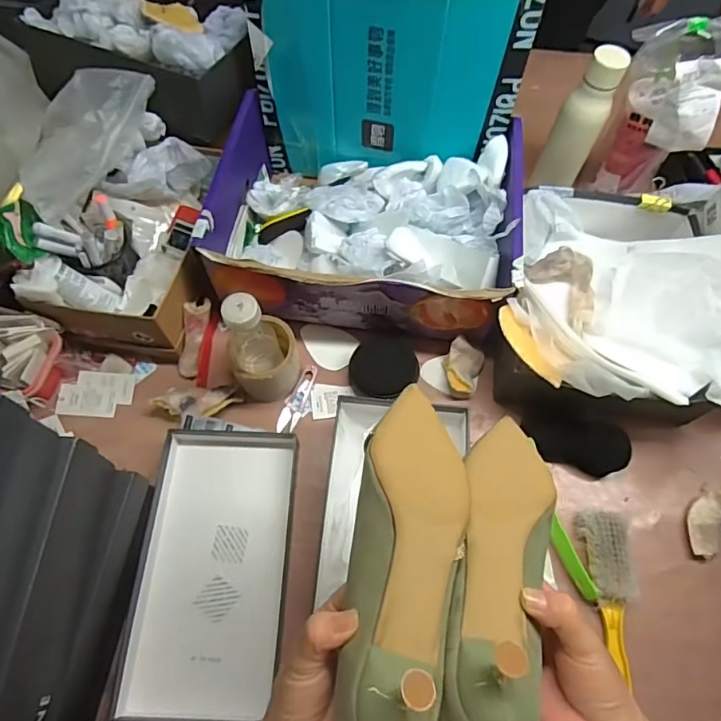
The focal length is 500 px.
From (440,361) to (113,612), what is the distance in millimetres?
486

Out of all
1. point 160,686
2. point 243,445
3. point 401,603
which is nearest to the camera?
point 401,603

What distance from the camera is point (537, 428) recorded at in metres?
0.661

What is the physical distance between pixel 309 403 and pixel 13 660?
0.392 metres

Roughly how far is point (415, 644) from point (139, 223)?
660 millimetres

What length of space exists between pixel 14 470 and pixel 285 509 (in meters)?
0.276

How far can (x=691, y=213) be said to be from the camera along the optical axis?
710mm

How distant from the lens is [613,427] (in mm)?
635

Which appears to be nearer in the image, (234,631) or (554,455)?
(234,631)

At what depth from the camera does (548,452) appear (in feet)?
2.160

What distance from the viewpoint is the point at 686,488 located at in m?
0.642

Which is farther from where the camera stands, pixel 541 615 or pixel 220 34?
pixel 220 34

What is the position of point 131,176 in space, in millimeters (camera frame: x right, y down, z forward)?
(-318, -256, 700)

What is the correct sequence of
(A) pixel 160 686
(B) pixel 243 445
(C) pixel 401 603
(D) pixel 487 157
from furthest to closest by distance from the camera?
(D) pixel 487 157, (B) pixel 243 445, (A) pixel 160 686, (C) pixel 401 603

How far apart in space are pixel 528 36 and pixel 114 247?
0.572 meters

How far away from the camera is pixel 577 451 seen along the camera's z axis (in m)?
0.649

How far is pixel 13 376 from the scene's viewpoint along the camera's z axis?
24.01 inches

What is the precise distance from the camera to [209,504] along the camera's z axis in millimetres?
618

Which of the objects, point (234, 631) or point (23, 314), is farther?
point (23, 314)

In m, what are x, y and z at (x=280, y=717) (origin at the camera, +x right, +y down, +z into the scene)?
(-0.051, 0.229, 0.322)

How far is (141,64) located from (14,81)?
0.154 metres

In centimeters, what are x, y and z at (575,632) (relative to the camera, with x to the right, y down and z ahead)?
(13.4, 16.9, 31.3)

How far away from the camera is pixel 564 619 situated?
31.6 centimetres
